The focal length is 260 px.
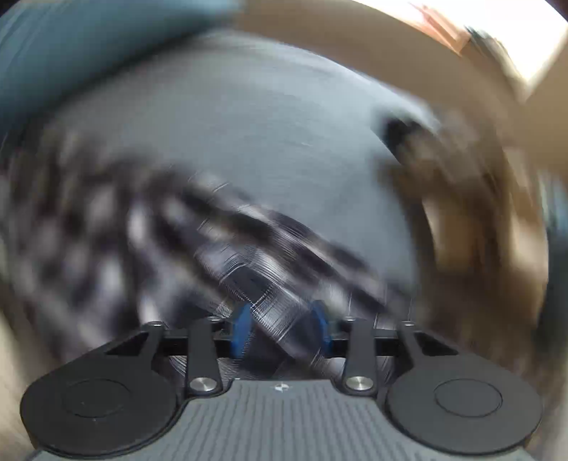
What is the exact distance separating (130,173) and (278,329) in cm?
22.9

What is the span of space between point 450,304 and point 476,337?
0.175ft

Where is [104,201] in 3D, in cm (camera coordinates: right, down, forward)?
(-18.8, -3.3, 23.1)

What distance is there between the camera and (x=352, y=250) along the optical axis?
0.246m

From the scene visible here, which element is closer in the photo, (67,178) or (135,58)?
(67,178)

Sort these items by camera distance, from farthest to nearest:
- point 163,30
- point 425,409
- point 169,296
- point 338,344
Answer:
point 163,30 → point 169,296 → point 338,344 → point 425,409

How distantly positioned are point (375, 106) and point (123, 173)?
39.3 centimetres

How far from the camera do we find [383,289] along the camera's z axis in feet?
0.745

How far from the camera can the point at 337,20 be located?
95.0cm

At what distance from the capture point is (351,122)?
0.354 metres

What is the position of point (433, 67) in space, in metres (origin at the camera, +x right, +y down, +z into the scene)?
(0.670, -0.739, 0.880)

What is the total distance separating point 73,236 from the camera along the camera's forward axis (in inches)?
8.05

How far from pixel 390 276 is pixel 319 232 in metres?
0.081

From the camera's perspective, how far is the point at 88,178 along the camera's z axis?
0.801 ft

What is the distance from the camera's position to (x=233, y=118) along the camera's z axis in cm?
32.9

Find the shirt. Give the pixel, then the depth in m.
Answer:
(248, 248), 0.228 m

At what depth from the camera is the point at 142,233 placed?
0.220m

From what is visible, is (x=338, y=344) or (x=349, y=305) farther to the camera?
(x=349, y=305)
